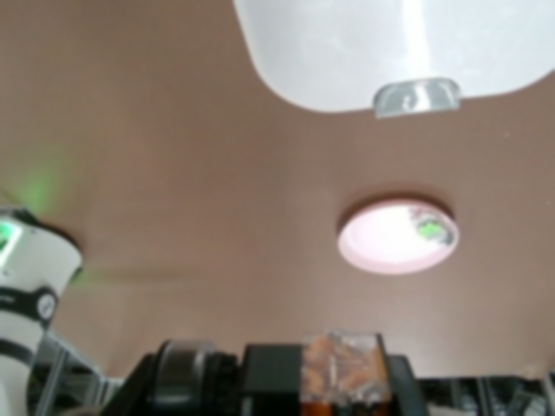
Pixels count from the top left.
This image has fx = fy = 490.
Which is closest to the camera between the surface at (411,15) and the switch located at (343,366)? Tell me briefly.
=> The switch located at (343,366) is closer.
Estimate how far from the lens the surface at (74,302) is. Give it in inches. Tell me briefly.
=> Around 40.2 inches.
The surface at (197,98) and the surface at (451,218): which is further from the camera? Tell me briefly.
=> the surface at (451,218)
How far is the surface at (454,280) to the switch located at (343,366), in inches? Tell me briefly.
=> Just about 32.0 inches.
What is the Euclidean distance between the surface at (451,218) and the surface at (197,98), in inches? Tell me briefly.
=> Around 16.4 inches, point to point.
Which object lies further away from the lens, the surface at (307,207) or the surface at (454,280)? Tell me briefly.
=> The more distant is the surface at (454,280).
